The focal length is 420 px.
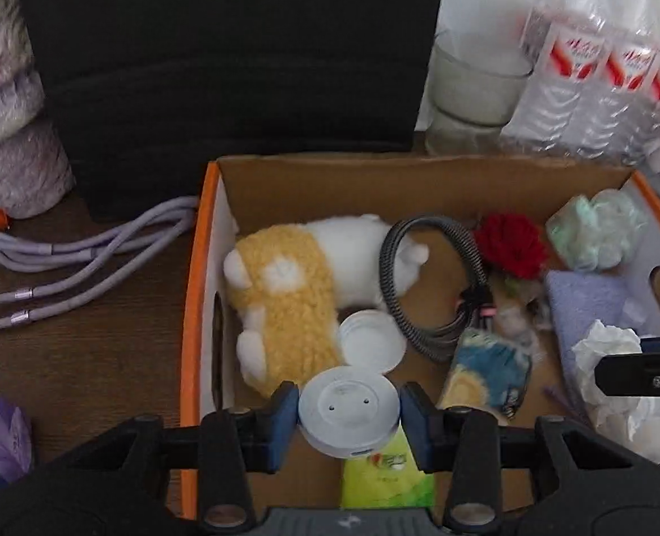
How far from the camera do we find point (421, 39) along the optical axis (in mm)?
216

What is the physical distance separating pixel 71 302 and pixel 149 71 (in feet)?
0.548

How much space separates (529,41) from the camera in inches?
11.63

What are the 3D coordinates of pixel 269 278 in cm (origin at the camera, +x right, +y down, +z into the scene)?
(-3.1, 0.5, 21.9)

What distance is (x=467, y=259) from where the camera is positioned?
0.270 m

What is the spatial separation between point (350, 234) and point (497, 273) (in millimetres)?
119

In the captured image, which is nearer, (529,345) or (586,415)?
(586,415)

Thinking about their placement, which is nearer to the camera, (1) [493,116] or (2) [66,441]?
(2) [66,441]

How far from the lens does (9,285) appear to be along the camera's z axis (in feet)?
0.902

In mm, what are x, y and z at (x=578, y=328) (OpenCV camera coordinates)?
(170, 40, 253)

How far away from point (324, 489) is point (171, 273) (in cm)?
17.7

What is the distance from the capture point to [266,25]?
0.692 ft

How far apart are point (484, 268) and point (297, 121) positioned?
0.543 feet

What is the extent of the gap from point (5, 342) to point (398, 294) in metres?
0.290

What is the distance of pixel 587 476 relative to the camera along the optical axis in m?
0.060

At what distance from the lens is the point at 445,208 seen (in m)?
0.293

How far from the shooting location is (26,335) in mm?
251

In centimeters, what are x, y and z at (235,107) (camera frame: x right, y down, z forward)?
(-6.1, -10.3, 25.5)

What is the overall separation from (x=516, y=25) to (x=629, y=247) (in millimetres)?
215

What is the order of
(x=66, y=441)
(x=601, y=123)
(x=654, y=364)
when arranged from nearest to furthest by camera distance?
(x=654, y=364)
(x=66, y=441)
(x=601, y=123)

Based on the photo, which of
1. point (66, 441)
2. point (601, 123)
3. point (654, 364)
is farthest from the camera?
point (601, 123)

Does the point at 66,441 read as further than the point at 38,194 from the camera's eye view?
No

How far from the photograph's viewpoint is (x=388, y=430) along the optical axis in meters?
0.128
